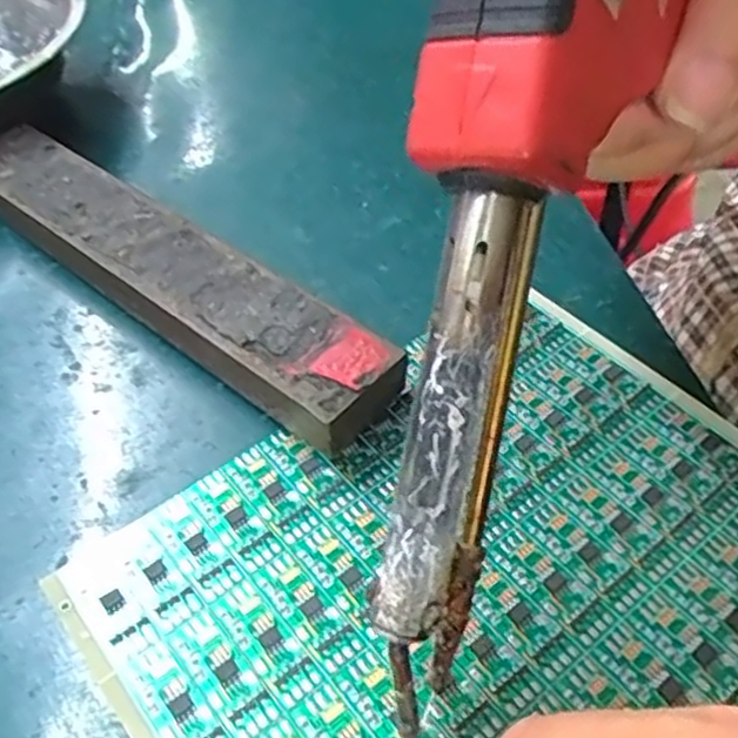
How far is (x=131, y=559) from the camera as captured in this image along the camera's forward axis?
201 millimetres

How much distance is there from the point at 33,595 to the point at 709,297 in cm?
22.8

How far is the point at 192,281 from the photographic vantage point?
239 mm

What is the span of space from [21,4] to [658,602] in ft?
1.154

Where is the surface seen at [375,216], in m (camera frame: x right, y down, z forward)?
(0.002, -0.054, 0.288)

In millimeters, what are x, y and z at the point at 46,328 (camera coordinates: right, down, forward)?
(-104, -13, 257)

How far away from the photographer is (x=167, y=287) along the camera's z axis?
23.9 centimetres

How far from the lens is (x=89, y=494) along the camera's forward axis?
216 mm

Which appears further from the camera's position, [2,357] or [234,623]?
[2,357]

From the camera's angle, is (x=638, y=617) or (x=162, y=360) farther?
(x=162, y=360)

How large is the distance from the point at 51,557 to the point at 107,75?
24.0cm

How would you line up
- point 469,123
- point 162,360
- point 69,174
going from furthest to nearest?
point 69,174 → point 162,360 → point 469,123

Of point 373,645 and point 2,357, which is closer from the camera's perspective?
point 373,645

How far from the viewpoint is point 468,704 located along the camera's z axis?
0.176 m

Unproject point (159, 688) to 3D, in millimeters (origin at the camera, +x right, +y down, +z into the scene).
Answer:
(-47, 71, 180)

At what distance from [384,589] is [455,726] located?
4.3cm

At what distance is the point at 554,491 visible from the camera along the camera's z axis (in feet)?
0.689

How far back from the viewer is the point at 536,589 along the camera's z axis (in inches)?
7.58

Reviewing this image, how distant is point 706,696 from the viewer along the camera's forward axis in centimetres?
17.6

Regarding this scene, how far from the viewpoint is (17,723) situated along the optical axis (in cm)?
17.7

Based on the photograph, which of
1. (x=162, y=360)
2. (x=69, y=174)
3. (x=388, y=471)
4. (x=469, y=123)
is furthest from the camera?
(x=69, y=174)

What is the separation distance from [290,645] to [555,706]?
60mm
